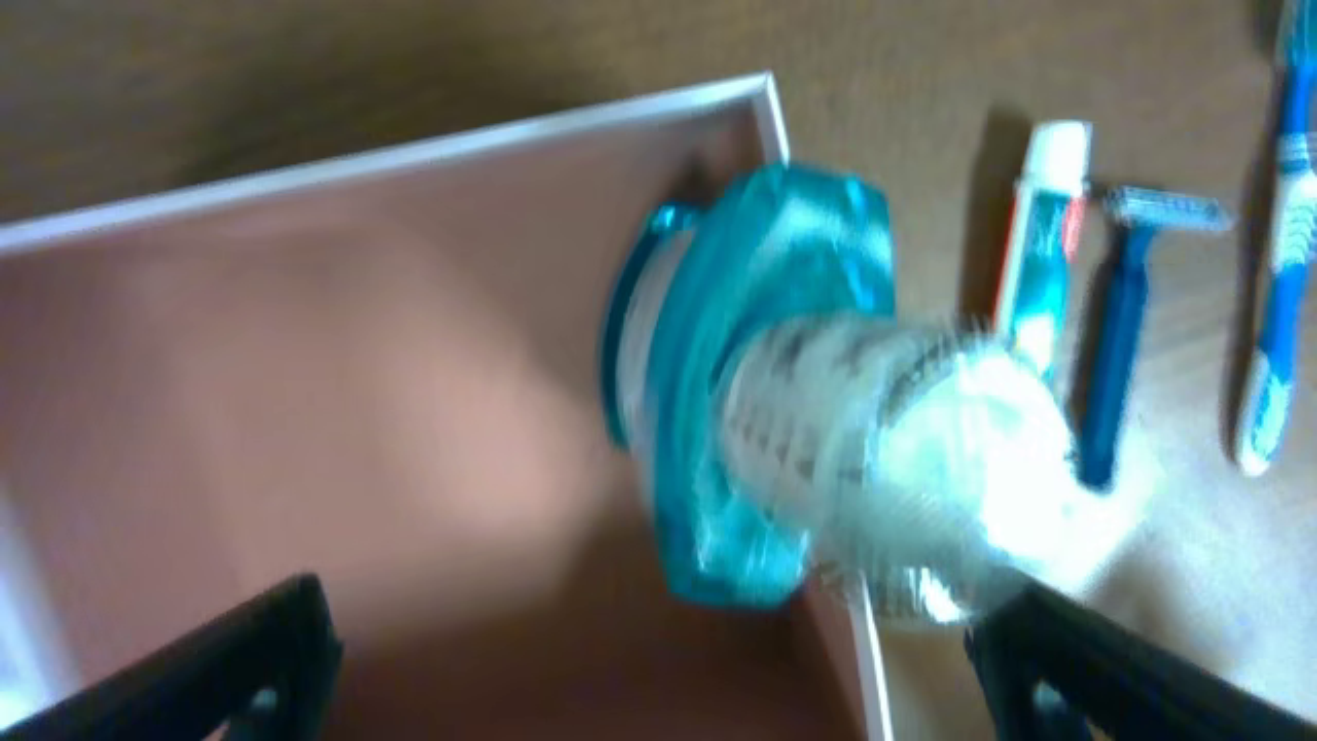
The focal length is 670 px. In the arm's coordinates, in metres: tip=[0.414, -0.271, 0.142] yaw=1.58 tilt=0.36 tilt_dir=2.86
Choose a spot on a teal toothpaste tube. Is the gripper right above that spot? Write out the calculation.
Teal toothpaste tube: at (1050, 188)
Spot straight below the gripper: (646, 554)
Error right in the image ≈ 0.153 m
Error up in the image ≈ 0.084 m
Image right, in the arm's axes = (cos(yaw), sin(yaw)) = (cos(1.58), sin(1.58)) = (-0.009, 1.000)
Image up, in the arm's axes = (-sin(yaw), cos(yaw)) = (-1.000, -0.009)
Move = error right * image right + error up * image up = 0.153 * (-0.009, 1.000) + 0.084 * (-1.000, -0.009) = (-0.085, 0.152) m
New position = tip + move = (0.414, -0.271) + (-0.085, 0.152) = (0.329, -0.119) m
Length of the move = sqrt((-0.085)^2 + 0.152^2) = 0.174 m
Lined up (within 0.02 m)? 0.174 >= 0.02, so no
